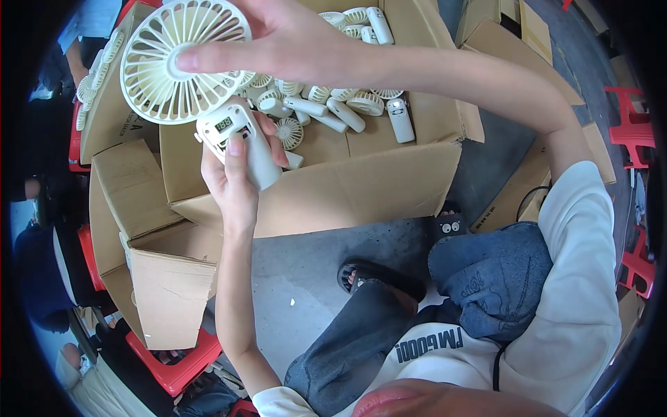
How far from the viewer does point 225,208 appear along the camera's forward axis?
18.9 centimetres

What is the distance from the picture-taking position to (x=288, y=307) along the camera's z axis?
27.55 inches

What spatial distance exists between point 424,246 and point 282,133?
49.6 centimetres

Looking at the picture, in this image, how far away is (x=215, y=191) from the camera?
176 mm

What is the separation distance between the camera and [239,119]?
0.140m

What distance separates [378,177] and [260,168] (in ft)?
0.510

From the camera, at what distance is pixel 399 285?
590 mm

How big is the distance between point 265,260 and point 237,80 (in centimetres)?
65.0

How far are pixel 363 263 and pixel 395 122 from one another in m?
0.398

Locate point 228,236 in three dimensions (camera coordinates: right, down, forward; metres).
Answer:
(-0.124, 0.029, 0.216)

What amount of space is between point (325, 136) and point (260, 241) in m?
0.386

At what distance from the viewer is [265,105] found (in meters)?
0.438

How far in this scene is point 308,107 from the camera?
1.457 feet

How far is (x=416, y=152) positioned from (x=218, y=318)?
0.345 metres

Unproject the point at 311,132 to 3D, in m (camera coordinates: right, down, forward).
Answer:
(-0.072, -0.209, 0.546)

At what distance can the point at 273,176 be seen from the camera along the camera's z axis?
21.0 centimetres

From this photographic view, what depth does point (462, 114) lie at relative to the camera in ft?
0.697

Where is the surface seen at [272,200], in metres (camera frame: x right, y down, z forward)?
(-0.100, -0.016, 0.316)
